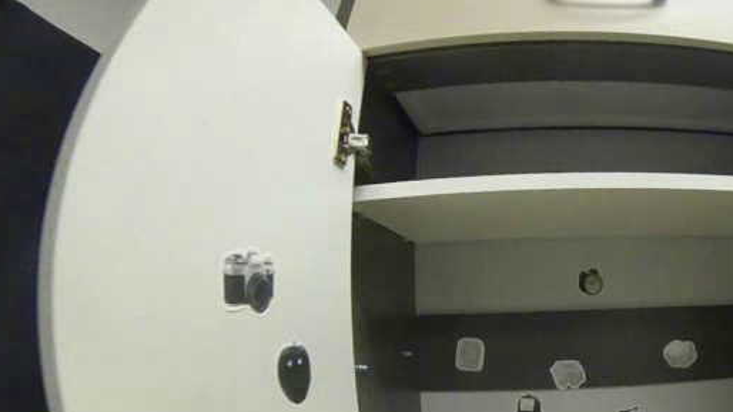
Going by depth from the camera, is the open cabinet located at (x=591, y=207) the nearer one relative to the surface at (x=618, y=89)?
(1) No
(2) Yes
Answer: 2
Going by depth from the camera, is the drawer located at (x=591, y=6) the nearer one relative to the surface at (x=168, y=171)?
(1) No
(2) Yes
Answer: 1
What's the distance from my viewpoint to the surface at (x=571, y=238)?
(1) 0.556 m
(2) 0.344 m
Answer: 1
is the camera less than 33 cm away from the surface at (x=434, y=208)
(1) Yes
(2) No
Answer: 2
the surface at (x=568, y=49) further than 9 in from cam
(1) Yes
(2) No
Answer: 1
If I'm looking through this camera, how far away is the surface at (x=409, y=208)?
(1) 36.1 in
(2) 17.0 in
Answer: 2
